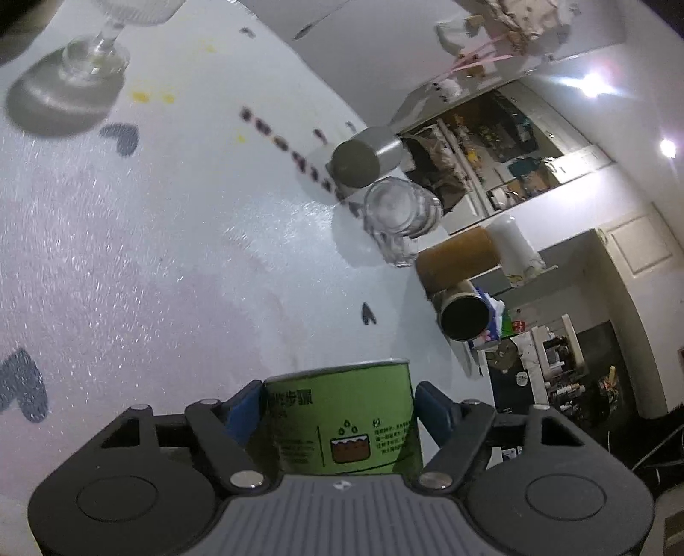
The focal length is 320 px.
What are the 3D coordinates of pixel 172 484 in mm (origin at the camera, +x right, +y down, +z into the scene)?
(-35, 36, 54)

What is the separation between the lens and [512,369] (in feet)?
4.94

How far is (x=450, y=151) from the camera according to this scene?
7.960 ft

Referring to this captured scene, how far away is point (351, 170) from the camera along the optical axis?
332 mm

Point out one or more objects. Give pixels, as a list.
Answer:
- stemmed glass (94, 60)

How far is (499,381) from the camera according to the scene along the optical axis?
5.015ft

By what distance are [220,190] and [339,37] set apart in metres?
1.03

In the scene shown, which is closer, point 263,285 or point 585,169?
point 263,285

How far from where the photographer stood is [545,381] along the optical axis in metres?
1.39

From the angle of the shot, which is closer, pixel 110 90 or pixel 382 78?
pixel 110 90

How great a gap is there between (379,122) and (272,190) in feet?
3.50

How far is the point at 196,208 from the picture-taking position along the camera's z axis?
0.551 feet

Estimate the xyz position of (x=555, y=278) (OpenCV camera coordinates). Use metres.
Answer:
(1.392, -0.224, 1.731)

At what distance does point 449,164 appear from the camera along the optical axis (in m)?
1.19

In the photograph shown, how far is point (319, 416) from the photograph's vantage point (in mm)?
118

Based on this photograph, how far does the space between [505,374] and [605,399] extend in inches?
23.70

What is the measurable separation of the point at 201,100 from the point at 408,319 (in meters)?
0.31

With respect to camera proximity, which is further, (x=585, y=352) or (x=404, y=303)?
(x=585, y=352)
